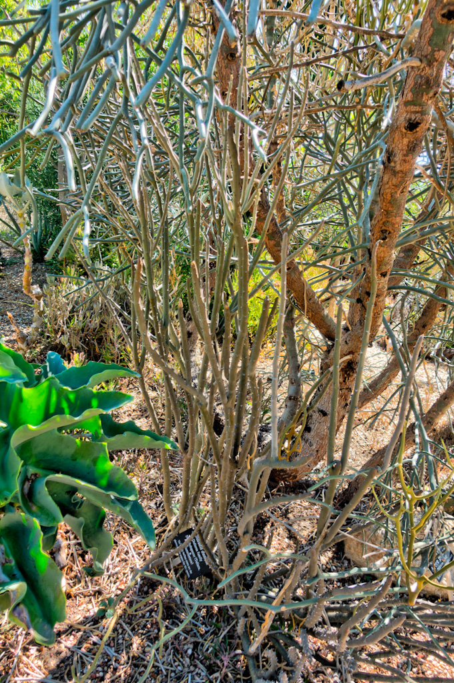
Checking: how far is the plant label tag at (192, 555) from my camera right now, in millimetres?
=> 920
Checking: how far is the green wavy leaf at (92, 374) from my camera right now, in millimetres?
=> 1017
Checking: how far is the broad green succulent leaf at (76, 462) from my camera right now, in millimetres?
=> 877
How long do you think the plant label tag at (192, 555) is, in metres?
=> 0.086
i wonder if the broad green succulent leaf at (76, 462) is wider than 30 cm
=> no
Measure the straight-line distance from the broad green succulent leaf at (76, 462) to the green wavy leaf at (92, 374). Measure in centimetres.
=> 20.1
